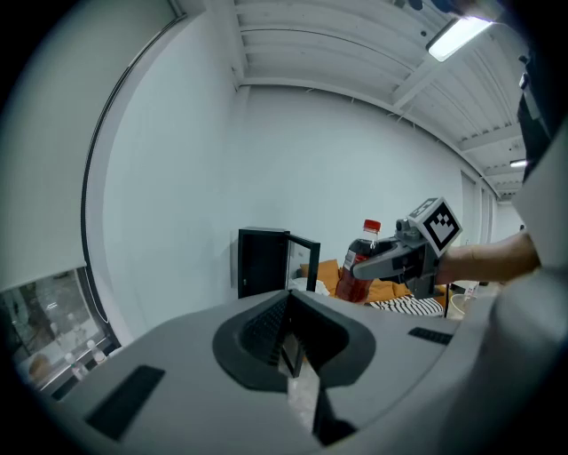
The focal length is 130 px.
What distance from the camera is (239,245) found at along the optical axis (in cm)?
97.1

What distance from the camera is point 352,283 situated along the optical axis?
7.40 inches

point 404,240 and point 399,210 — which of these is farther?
point 399,210

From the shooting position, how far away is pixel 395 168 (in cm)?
136.6

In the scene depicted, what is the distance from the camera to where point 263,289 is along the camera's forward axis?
1090mm

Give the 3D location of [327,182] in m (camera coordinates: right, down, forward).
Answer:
(0.429, -0.457, 1.337)

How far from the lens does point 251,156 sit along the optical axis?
4.236 ft

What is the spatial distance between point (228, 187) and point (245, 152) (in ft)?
1.41

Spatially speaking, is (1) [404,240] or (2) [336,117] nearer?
(1) [404,240]

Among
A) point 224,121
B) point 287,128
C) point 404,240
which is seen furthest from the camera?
point 287,128

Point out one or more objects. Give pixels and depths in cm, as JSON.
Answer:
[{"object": "bottle", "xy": [355, 284], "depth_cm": 18.6}, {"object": "fridge", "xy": [262, 262], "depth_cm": 105.4}]

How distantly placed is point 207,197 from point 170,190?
408 millimetres

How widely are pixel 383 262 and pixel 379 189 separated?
161.4cm

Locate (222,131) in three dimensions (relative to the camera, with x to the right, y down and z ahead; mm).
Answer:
(-645, -961, 1111)

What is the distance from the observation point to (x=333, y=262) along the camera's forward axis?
1307mm

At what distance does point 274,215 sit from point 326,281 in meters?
0.81

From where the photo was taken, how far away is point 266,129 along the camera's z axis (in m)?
1.29

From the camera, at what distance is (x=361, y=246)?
7.77 inches
